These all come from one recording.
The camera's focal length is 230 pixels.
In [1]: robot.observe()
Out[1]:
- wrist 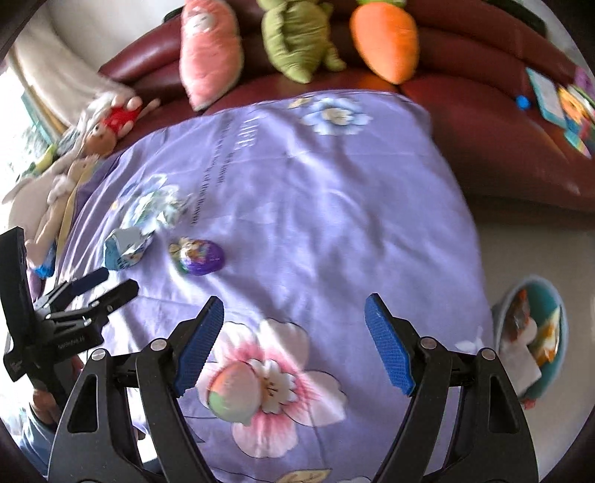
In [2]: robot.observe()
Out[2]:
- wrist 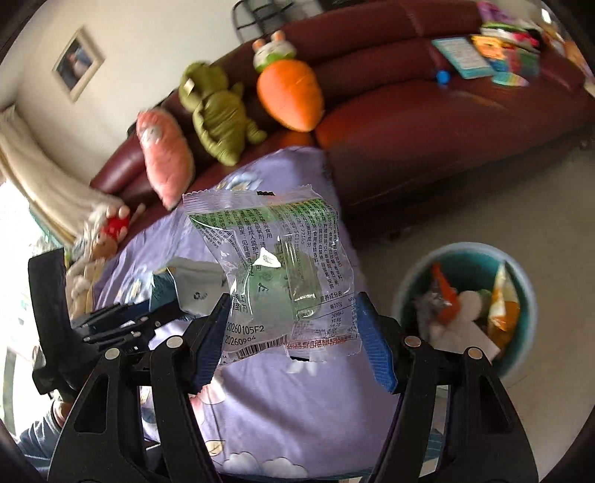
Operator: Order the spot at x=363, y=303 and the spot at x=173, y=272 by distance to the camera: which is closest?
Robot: The spot at x=363, y=303.
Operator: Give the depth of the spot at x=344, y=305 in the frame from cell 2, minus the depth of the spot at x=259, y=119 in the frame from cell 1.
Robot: -31.1 centimetres.
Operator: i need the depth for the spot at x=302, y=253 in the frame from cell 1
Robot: Roughly 26.7 centimetres.
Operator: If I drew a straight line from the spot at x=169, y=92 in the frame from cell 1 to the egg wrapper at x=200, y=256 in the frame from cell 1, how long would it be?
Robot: Roughly 105.5 centimetres.
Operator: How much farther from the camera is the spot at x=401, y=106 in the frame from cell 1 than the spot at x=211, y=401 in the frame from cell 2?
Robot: 12.8 centimetres.
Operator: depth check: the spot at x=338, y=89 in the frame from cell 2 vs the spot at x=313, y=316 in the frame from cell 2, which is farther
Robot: The spot at x=338, y=89 in the frame from cell 2.
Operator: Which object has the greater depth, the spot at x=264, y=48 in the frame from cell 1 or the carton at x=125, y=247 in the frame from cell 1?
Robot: The spot at x=264, y=48 in the frame from cell 1.
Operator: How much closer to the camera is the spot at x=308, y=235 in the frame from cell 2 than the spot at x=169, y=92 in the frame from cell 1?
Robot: 71.4 centimetres.
